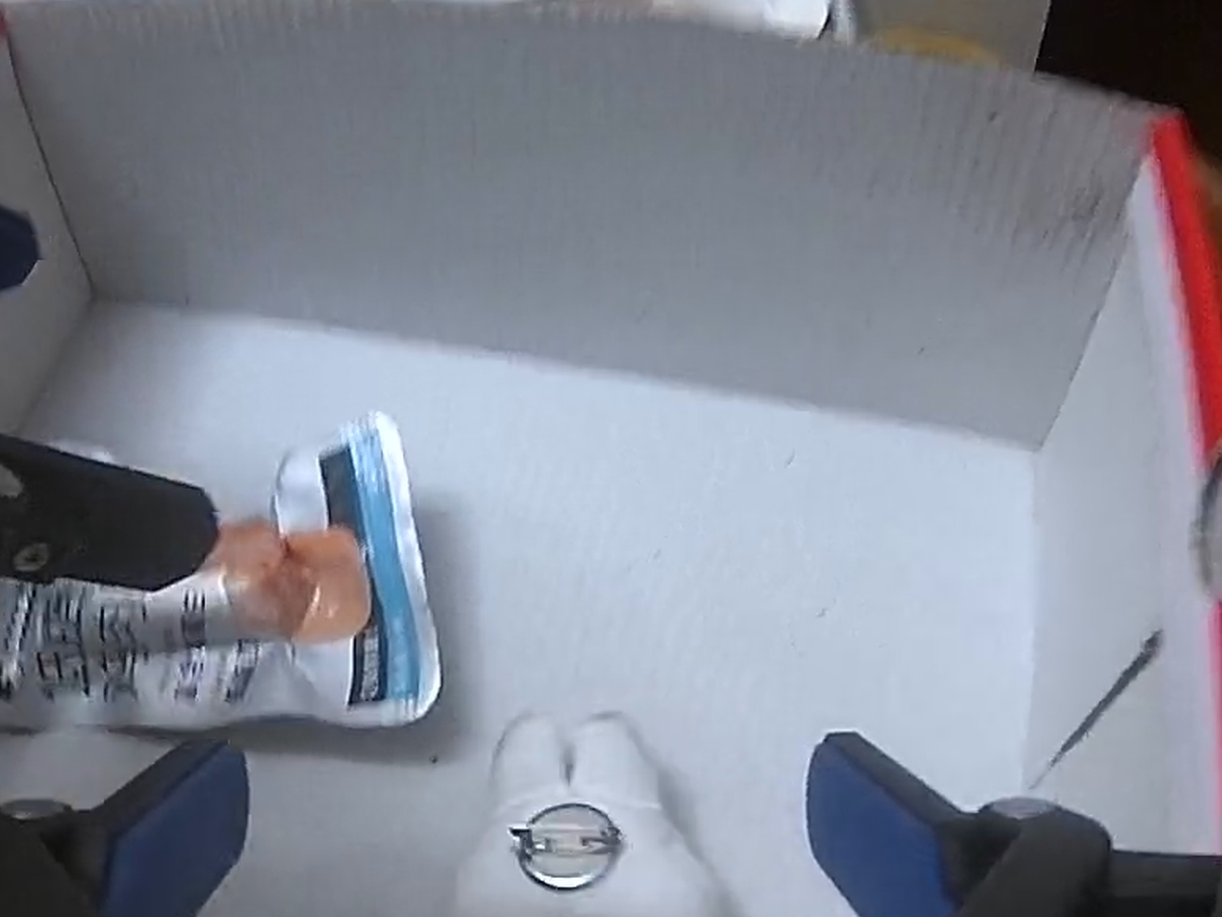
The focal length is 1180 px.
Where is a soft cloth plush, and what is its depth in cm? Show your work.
Pixel: (581, 883)
Edge pixels: (465, 859), (698, 859)
Size in the image = 698 − 465 = 233 px
True size ≈ 4.3 cm
Distance = focal length × true size ÷ size in the image = 1180 × 4.3 ÷ 233 = 21.8 cm
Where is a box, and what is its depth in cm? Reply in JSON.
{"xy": [558, 191], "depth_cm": 26.9}
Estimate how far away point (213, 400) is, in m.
0.314
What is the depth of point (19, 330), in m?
0.302
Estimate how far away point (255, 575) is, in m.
0.258
